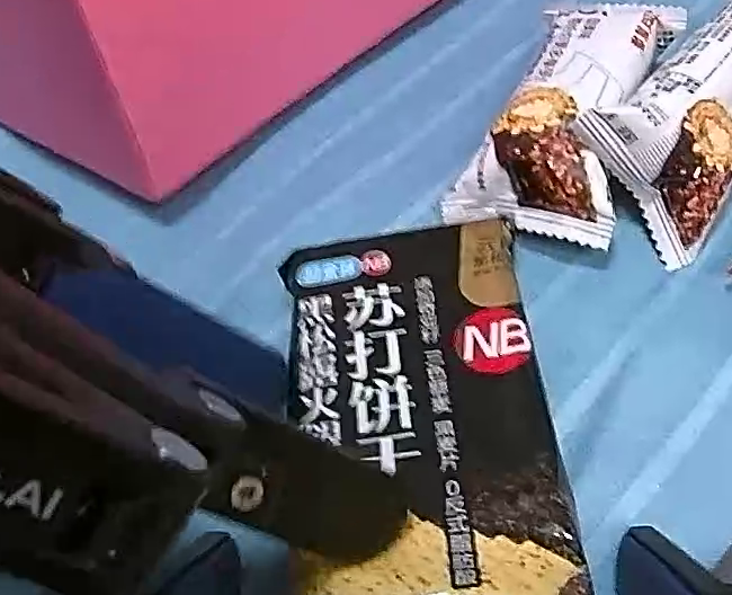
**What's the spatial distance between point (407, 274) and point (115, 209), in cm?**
about 11.7 centimeters

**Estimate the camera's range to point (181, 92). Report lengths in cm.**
about 24.4 centimeters

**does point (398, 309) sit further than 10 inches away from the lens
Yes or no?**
no

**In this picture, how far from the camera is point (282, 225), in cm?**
about 24.2 centimeters

